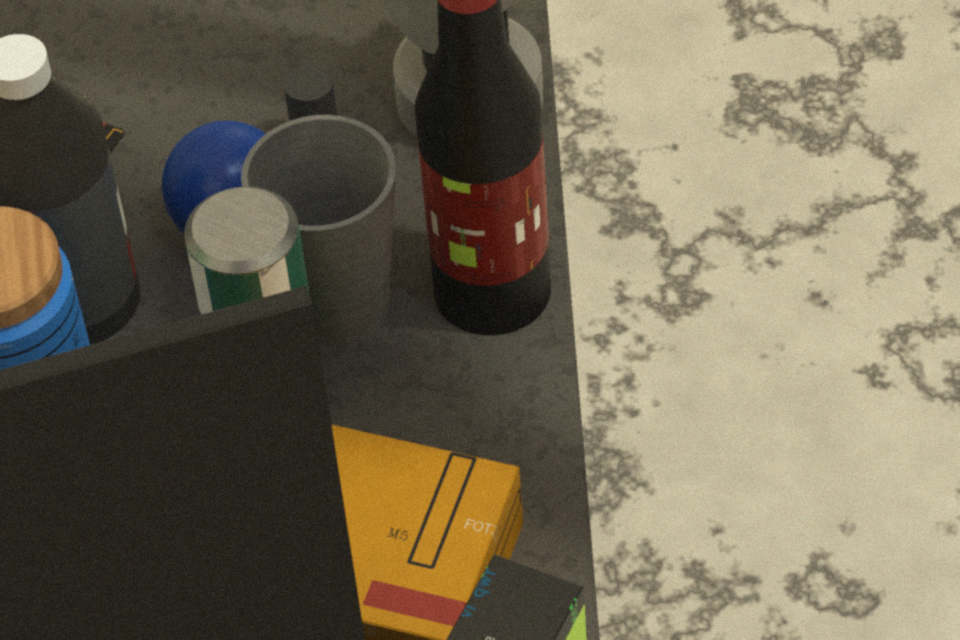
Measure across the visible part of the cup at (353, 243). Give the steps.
True size ~ 11.2 cm
Endpoints: (293, 120), (387, 313)
Size in pixels = sqrt((387 - 293)**2 + (313 - 120)**2) = 215 px
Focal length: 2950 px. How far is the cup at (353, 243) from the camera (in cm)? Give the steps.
Depth = focal length * true size / size in pixels = 2950 * 11.2 / 215 = 153.7 cm
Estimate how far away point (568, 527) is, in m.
1.409
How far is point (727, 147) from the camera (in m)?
2.551
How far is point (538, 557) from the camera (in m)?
1.399
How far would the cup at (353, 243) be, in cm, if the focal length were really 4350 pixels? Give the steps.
Depth = focal length * true size / size in pixels = 4350 * 11.2 / 215 = 226.6 cm
